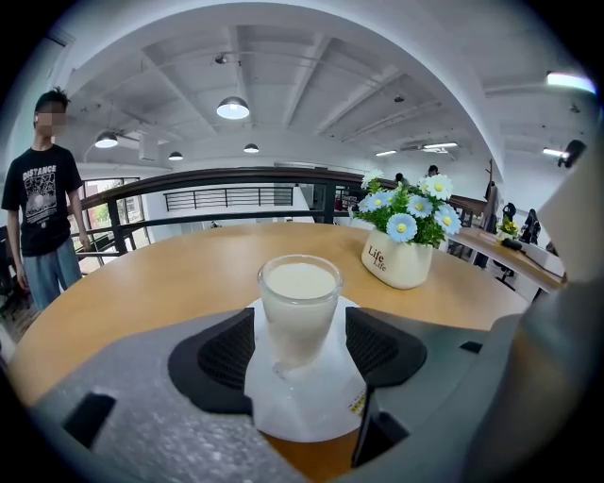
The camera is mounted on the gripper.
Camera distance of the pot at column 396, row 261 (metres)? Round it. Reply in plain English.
In camera coordinates, the pot at column 396, row 261 has a depth of 0.2 meters.
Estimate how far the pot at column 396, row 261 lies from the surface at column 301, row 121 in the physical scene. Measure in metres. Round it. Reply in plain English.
Measured in 3D, the distance from the surface at column 301, row 121 to the pot at column 396, row 261 is 6.6 meters.
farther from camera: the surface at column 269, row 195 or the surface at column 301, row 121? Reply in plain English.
In this photo, of the surface at column 269, row 195 and the surface at column 301, row 121, the more distant one is the surface at column 269, row 195.
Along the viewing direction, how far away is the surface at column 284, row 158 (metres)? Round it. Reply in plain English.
The surface at column 284, row 158 sits 6.0 meters from the camera.
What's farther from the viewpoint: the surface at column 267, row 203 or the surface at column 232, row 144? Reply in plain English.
Ranking the surface at column 267, row 203 and the surface at column 232, row 144 by depth, the farther comes out as the surface at column 267, row 203.
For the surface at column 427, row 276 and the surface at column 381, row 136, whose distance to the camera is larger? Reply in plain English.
Of the surface at column 427, row 276 and the surface at column 381, row 136, the one sitting further away is the surface at column 381, row 136.
